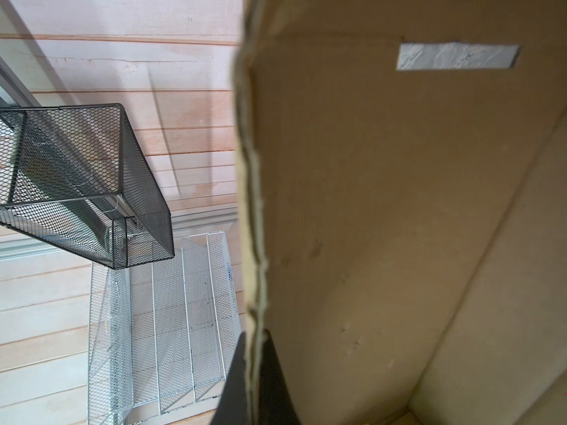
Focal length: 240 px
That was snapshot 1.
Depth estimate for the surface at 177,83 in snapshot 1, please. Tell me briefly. About 30.5 cm from the camera.
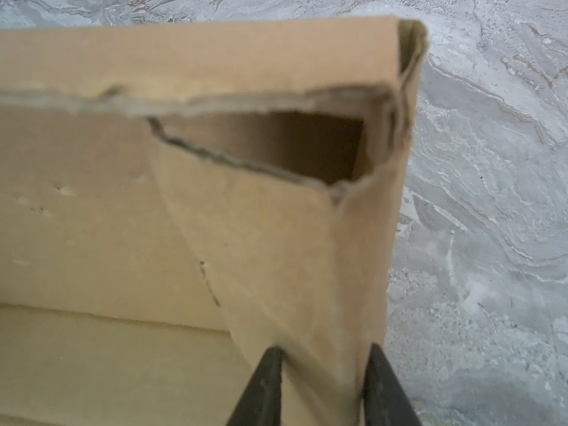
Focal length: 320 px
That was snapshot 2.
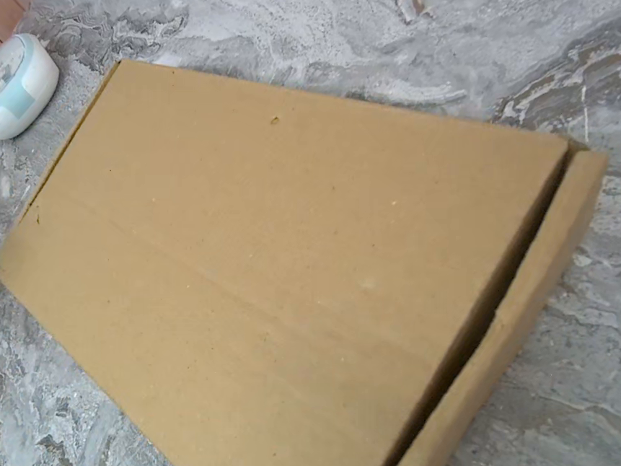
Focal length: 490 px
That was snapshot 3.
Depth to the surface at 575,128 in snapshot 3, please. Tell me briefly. Roughly 24.0 cm.
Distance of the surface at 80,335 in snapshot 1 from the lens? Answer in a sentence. It's roughly 53.3 cm from the lens.
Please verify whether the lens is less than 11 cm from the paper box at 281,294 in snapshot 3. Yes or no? no
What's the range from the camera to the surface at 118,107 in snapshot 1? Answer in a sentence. It's about 24.9 cm away.
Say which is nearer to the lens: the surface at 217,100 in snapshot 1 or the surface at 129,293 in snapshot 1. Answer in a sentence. The surface at 217,100 in snapshot 1 is closest.
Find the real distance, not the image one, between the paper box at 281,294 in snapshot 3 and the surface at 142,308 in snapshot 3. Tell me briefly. Straight line: 7.3 cm.
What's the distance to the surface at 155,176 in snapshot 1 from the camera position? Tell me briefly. Roughly 47.7 cm from the viewpoint.
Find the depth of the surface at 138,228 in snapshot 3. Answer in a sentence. The camera is 24.4 cm from the surface at 138,228 in snapshot 3.
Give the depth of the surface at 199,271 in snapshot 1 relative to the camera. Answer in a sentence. That's 63.0 cm.
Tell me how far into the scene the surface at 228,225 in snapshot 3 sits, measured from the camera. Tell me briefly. Roughly 22.0 cm.
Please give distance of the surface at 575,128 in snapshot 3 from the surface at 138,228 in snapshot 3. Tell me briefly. Around 20.0 cm.
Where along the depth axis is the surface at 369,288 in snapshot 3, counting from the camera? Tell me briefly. Approximately 18.1 cm.
